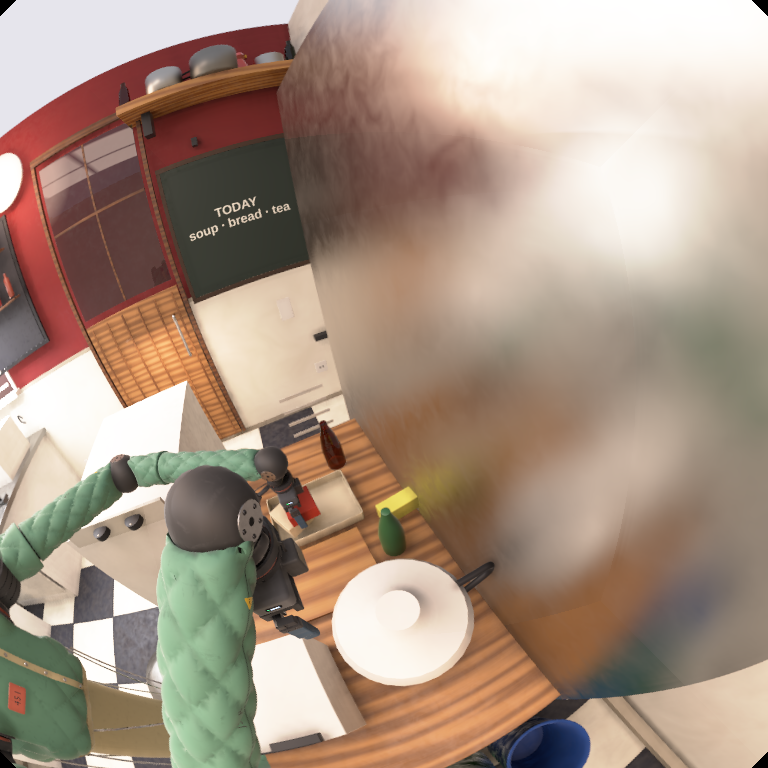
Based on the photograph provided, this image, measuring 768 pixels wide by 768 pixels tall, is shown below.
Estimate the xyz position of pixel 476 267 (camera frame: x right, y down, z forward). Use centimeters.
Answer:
(10.3, -13.0, 33.1)

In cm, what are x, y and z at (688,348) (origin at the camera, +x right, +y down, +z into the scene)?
(20.6, -2.4, 14.6)

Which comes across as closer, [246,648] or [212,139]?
[246,648]

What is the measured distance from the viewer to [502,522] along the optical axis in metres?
0.483

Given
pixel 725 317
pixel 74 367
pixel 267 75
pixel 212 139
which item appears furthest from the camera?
pixel 74 367

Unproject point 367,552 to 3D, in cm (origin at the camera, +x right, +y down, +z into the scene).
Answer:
(-4.7, 47.8, 82.3)

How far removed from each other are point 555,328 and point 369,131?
40.7cm

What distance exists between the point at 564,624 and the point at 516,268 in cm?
55.6

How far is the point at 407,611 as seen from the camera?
1.526 feet

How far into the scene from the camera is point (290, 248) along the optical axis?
6.781 ft

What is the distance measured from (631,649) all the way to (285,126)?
144.2cm

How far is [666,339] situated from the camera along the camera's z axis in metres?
0.161

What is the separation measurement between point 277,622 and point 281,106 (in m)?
1.243

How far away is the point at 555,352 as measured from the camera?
273 millimetres

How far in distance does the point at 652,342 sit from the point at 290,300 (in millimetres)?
2354

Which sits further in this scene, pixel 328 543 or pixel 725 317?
pixel 328 543

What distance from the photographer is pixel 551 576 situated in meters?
0.384

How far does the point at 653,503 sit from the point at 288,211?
2.337 meters

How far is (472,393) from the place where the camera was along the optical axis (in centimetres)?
44.1

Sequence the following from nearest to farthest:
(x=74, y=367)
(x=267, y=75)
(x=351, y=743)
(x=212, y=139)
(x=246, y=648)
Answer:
(x=246, y=648) → (x=351, y=743) → (x=267, y=75) → (x=212, y=139) → (x=74, y=367)

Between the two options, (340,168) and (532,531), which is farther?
(340,168)

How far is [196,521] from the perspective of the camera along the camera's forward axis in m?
0.193

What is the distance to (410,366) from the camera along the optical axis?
24.06 inches
